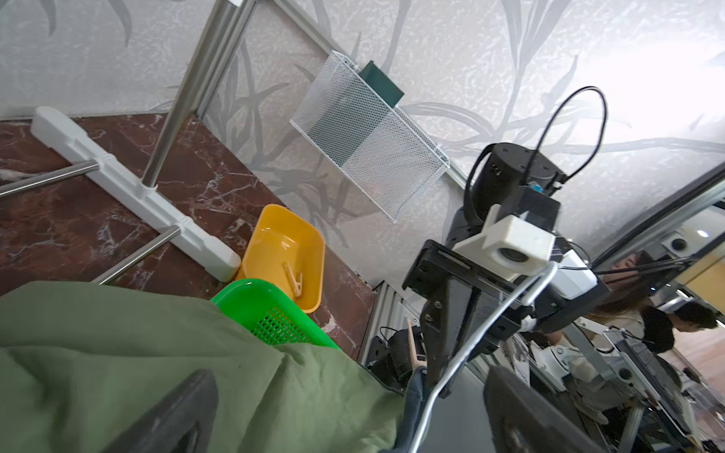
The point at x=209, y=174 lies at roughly 668 mm from the camera.
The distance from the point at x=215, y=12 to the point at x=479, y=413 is 984 mm.
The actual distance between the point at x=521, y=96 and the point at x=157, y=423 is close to 778 mm.
